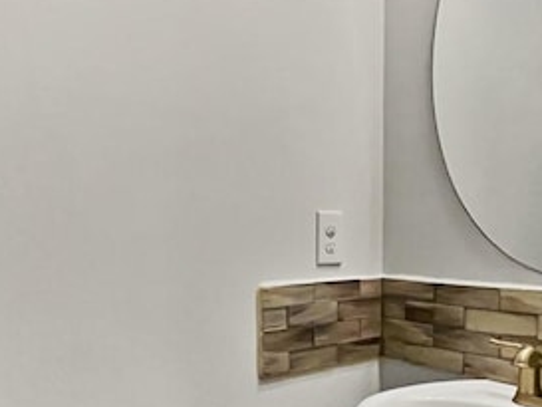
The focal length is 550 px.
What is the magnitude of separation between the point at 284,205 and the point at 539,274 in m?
0.50

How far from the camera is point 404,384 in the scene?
50.4 inches

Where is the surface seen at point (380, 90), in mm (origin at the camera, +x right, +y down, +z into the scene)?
(244, -257, 1342)

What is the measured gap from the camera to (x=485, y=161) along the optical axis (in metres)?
1.18

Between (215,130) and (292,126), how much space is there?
0.63ft

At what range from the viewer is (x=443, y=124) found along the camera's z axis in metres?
1.23

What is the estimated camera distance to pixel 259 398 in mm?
1104

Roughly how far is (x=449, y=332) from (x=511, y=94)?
1.64 feet

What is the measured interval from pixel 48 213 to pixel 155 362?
33 centimetres

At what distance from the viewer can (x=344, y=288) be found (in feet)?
4.07

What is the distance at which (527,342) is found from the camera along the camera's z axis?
1092 millimetres

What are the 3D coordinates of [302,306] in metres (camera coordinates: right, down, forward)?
(0.06, 0.22, 1.16)

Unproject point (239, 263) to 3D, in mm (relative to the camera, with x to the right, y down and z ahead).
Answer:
(-68, 121, 1077)

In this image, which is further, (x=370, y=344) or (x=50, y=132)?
(x=370, y=344)

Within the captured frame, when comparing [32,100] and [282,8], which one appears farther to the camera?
[282,8]

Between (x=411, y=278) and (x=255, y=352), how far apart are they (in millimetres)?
409

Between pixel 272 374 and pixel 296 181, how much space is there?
1.32ft

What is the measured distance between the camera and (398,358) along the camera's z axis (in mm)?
1291

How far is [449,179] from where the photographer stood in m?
1.22

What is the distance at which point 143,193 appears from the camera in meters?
0.96
